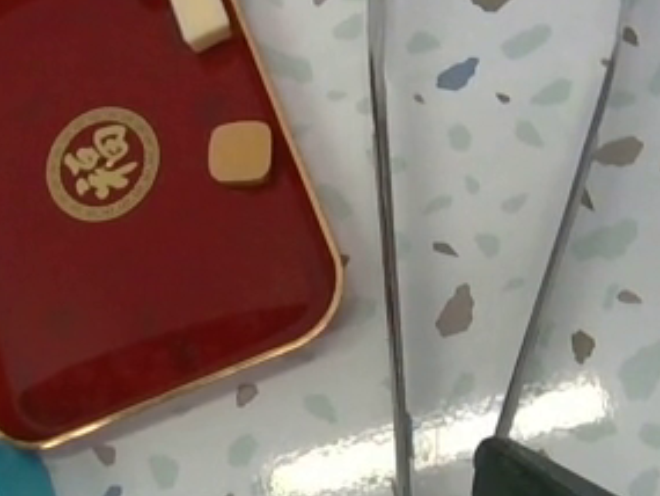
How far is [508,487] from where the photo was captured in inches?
5.24

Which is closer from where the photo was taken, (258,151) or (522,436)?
(522,436)

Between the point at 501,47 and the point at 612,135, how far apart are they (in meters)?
0.060

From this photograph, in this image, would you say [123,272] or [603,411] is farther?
[123,272]

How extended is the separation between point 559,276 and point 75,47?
0.247 metres

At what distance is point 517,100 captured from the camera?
398 mm

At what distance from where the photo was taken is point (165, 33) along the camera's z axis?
0.433 metres

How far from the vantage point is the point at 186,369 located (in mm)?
383

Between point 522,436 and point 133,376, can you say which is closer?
point 522,436

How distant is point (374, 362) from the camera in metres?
0.374

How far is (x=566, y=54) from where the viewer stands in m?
0.401

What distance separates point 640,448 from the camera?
1.143 feet

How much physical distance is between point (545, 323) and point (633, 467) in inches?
2.48

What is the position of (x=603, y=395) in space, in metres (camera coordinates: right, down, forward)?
(0.103, 0.057, 0.357)

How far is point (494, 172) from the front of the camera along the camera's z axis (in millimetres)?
390

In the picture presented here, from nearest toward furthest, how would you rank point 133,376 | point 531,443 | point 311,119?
point 531,443, point 133,376, point 311,119

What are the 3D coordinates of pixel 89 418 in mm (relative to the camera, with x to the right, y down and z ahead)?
(-104, 73, 380)

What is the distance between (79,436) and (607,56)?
0.268 m

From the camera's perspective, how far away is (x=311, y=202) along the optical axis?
0.381 m

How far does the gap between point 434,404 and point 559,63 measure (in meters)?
0.151

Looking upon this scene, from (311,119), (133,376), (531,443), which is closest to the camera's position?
(531,443)

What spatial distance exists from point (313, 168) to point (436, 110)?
0.057 m

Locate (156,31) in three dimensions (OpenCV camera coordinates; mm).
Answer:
(-82, -101, 434)
